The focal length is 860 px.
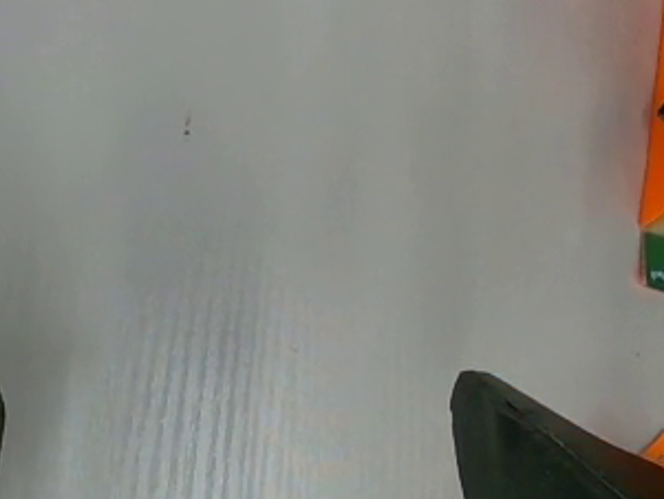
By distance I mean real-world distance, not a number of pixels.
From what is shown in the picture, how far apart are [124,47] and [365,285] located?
9.5cm

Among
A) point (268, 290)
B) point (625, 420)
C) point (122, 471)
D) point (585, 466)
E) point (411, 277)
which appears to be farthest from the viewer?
point (625, 420)

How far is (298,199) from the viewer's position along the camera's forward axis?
243 millimetres

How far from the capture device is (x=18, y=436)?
0.198 m

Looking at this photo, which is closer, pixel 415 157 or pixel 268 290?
pixel 268 290

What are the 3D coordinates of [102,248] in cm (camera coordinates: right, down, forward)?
(-5.8, 0.0, 21.2)

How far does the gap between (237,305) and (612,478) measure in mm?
145

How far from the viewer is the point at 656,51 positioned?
322 mm

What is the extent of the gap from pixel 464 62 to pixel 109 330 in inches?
5.50

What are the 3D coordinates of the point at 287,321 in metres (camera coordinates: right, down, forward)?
(-0.013, 0.020, 0.239)

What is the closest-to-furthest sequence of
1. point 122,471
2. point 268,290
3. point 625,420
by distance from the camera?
point 122,471, point 268,290, point 625,420

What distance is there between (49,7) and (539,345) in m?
0.180

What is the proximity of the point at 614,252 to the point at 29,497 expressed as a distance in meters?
0.207

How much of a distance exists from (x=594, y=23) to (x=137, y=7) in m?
0.163

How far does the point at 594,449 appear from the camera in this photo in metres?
0.108

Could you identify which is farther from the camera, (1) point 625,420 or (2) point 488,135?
(1) point 625,420

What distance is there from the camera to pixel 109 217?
21.4cm

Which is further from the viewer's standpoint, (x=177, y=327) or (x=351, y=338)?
(x=351, y=338)

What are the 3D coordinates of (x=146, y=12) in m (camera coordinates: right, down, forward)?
(-0.048, -0.062, 0.223)

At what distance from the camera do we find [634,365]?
1.008ft

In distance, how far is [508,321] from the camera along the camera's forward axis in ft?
0.917

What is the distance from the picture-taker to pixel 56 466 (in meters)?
0.203

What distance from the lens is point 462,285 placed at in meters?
0.271
